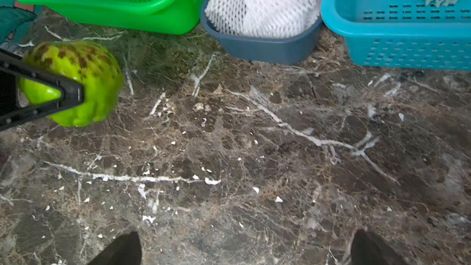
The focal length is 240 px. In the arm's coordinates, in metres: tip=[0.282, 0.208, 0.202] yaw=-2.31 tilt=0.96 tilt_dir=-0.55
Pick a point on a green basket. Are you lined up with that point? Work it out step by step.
Green basket: at (108, 6)
Where the gripper would land, going straight down: (287, 245)
Offset right in the picture ≈ -0.211 m
Offset up in the picture ≈ 0.265 m
Picture right, in the arm's axes = (cos(yaw), sin(yaw)) = (cos(-2.31), sin(-2.31)) = (-0.674, -0.739)
Picture up, in the arm's axes = (-sin(yaw), cos(yaw)) = (0.739, -0.674)
Move = offset right · picture right + offset up · picture up = -0.211 · (-0.674, -0.739) + 0.265 · (0.739, -0.674) = (0.338, -0.023) m
New position = tip + move = (0.282, 0.208) + (0.338, -0.023) = (0.620, 0.185) m
Distance to move = √(0.338² + (-0.023)²) = 0.339 m
Lined up (within 0.02 m)? 0.339 ≥ 0.02, so no
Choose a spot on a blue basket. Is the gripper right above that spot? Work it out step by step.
Blue basket: at (461, 51)
Where the gripper would land, going straight down: (287, 245)
Offset right in the picture ≈ 0.180 m
Offset up in the picture ≈ 0.153 m
Picture right, in the arm's axes = (cos(yaw), sin(yaw)) = (cos(-2.31), sin(-2.31)) = (-0.674, -0.739)
Picture up, in the arm's axes = (-sin(yaw), cos(yaw)) = (0.739, -0.674)
Move = offset right · picture right + offset up · picture up = 0.180 · (-0.674, -0.739) + 0.153 · (0.739, -0.674) = (-0.008, -0.236) m
New position = tip + move = (0.282, 0.208) + (-0.008, -0.236) = (0.274, -0.028) m
Distance to move = √((-0.008)² + (-0.236)²) = 0.236 m
Lined up (within 0.02 m)? 0.236 ≥ 0.02, so no
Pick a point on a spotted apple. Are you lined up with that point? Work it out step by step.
Spotted apple: at (90, 65)
Where the gripper would land, going straight down: (287, 245)
Offset right in the picture ≈ -0.138 m
Offset up in the picture ≈ 0.122 m
Picture right, in the arm's axes = (cos(yaw), sin(yaw)) = (cos(-2.31), sin(-2.31)) = (-0.674, -0.739)
Picture up, in the arm's axes = (-sin(yaw), cos(yaw)) = (0.739, -0.674)
Move = offset right · picture right + offset up · picture up = -0.138 · (-0.674, -0.739) + 0.122 · (0.739, -0.674) = (0.183, 0.020) m
New position = tip + move = (0.282, 0.208) + (0.183, 0.020) = (0.465, 0.228) m
Distance to move = √(0.183² + 0.020²) = 0.184 m
Lined up (within 0.02 m)? 0.184 ≥ 0.02, so no
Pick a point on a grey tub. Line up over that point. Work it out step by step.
Grey tub: at (266, 51)
Where the gripper would land, going straight down: (287, 245)
Offset right in the picture ≈ -0.007 m
Offset up in the picture ≈ 0.201 m
Picture right, in the arm's axes = (cos(yaw), sin(yaw)) = (cos(-2.31), sin(-2.31)) = (-0.674, -0.739)
Picture up, in the arm's axes = (-sin(yaw), cos(yaw)) = (0.739, -0.674)
Move = offset right · picture right + offset up · picture up = -0.007 · (-0.674, -0.739) + 0.201 · (0.739, -0.674) = (0.153, -0.130) m
New position = tip + move = (0.282, 0.208) + (0.153, -0.130) = (0.435, 0.078) m
Distance to move = √(0.153² + (-0.130)²) = 0.201 m
Lined up before the move (within 0.02 m)? 0.201 ≥ 0.02, so no
